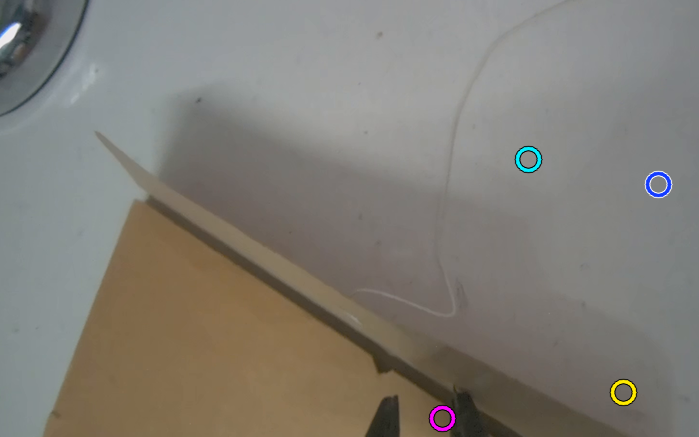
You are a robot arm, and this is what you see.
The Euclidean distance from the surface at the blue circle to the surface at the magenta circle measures 102 mm.
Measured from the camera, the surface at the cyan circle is 107 mm away.
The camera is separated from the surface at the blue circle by 92 mm.
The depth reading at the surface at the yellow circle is 92 mm.
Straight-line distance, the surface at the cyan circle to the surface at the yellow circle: 77 mm.
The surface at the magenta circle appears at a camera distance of 107 mm.
